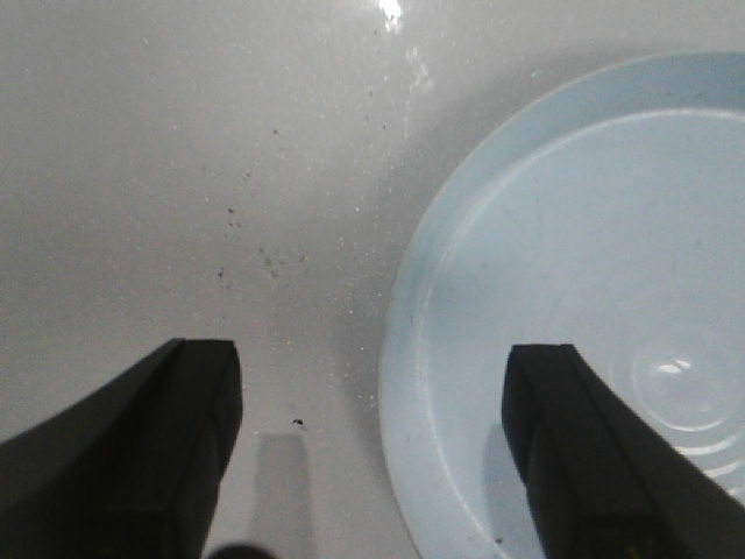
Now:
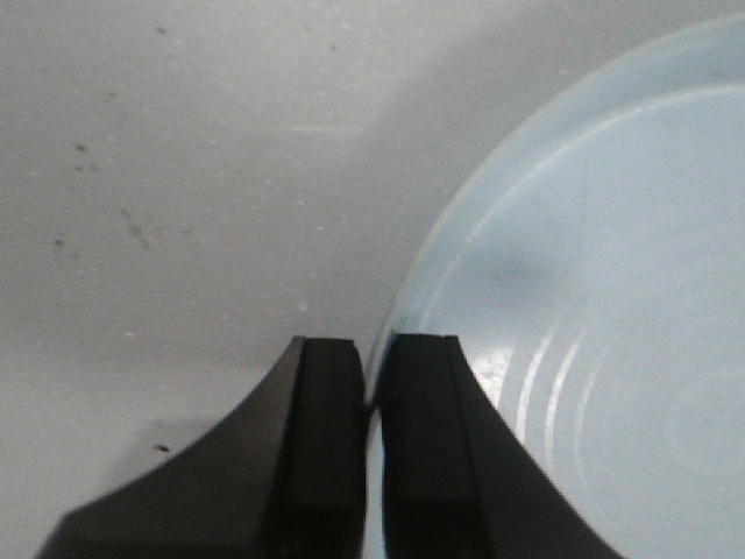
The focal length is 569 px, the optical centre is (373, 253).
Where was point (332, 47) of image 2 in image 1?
[383, 123]
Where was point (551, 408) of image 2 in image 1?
hidden
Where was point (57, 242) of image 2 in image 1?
[220, 274]
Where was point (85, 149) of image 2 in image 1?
[234, 211]
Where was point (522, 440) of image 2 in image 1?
hidden
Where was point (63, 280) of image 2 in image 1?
[224, 299]
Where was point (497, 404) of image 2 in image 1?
hidden
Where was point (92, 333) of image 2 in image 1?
[245, 334]
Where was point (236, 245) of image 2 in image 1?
[334, 261]
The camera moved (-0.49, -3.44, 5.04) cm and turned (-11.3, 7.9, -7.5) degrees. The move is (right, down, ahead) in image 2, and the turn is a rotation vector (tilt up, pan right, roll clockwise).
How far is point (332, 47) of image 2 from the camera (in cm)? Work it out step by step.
In image 1: (383, 123)
Lens distortion: small
Without the rotation = (383, 123) rotated by (11.3, -7.9, 7.5) degrees = (328, -6)
Shift in y = -6 − 47 = -53 px
Pixels from centre = -6 − 253 = -259 px
Depth = (focal length × move down − pixels from centre × move ahead) / shift = (569 × (-3.44) − (-259) × 5.04) / (-53) = (-1957.36 − (-1305.36)) / (-53) = -652 / (-53) = 12.3 cm
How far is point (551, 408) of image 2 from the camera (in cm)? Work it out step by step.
In image 1: hidden, so can't triangulate
Depth by eye ≈ 13.7 cm
